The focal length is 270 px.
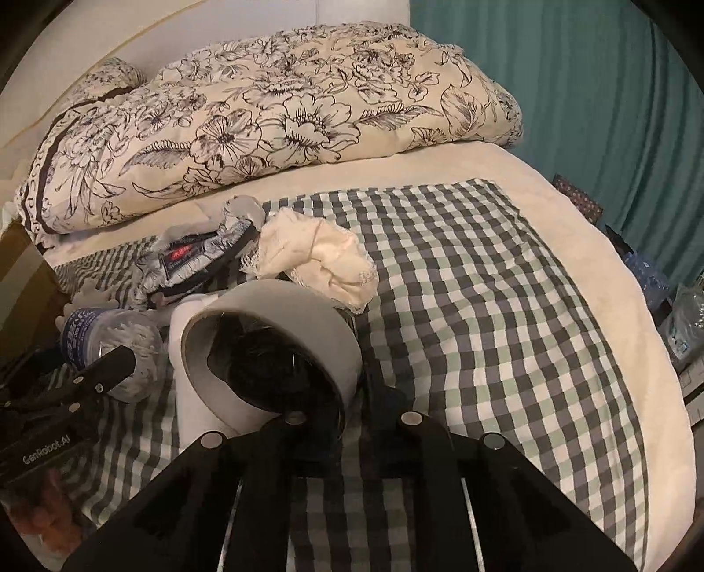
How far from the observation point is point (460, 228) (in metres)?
0.22

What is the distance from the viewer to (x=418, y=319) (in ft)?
0.54

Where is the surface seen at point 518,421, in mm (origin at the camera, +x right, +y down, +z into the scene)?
(93, 70, 118)

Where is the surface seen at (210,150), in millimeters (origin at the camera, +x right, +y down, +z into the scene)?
(-192, -197, 294)

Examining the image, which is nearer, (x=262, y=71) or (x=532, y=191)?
(x=532, y=191)

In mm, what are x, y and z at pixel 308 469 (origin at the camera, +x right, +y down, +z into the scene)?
(-12, 47, 62)

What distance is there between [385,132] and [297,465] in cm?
39.3

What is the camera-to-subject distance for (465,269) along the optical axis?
18.5cm

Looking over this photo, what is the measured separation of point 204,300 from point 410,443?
0.15 m

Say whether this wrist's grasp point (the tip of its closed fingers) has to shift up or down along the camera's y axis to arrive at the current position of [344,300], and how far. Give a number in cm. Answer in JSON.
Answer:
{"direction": "up", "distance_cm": 3.4}

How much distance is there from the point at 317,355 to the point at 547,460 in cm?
13.7

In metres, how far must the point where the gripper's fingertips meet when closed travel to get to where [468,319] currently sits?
0.08

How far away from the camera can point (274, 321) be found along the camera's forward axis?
90mm

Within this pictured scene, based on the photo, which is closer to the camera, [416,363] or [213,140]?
[416,363]

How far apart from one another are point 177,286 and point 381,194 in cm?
20.4

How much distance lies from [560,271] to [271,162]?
358mm

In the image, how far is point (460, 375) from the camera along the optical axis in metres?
0.14

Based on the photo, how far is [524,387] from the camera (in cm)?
12.9

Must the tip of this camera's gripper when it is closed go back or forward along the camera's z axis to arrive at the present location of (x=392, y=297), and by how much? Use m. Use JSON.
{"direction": "forward", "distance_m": 0.048}

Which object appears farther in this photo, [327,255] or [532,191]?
[532,191]

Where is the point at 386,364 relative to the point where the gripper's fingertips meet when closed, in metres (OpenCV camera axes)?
(0.019, 0.002, 0.020)

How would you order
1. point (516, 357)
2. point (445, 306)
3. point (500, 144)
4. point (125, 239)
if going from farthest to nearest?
point (500, 144) → point (125, 239) → point (445, 306) → point (516, 357)

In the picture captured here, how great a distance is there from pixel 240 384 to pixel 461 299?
0.14 metres

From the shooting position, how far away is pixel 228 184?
0.34 m

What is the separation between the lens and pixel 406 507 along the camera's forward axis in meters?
0.10

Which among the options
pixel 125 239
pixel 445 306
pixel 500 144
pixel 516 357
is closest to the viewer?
pixel 516 357

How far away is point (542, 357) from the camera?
13.6cm
